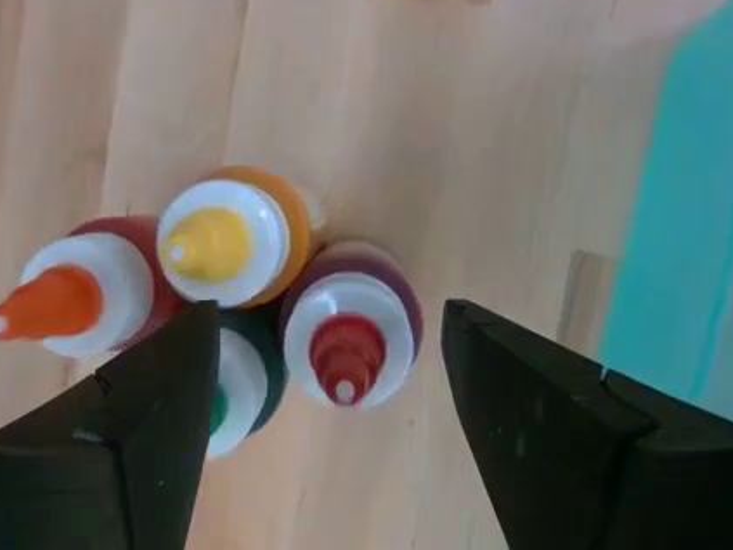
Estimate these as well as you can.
Q: Can you tell which is nearer the fingertips, the red-tipped bottle located at (x=349, y=328) or the yellow-tipped bottle located at (x=226, y=238)?
A: red-tipped bottle
Q: Is the green bottle located at (x=238, y=386) sitting left or right of the fingertips?
A: left
Q: From the wrist camera view, is the orange-tipped bottle located at (x=68, y=301) on the gripper's left side? Yes or no?
A: Yes.
Q: In the approach direction, what's the distance between the fingertips and the green bottle located at (x=238, y=386)? Give it in mm. Leave out the unit.
A: 6
Q: Along the tool's pointing axis, how far past the tip is the orange-tipped bottle located at (x=68, y=301)? Give it in mm. Leave out the unit.
A: 7
Q: Homework: given the wrist camera view, must the robot's hand move up or down to point directly at the green bottle located at (x=238, y=386)?
A: down
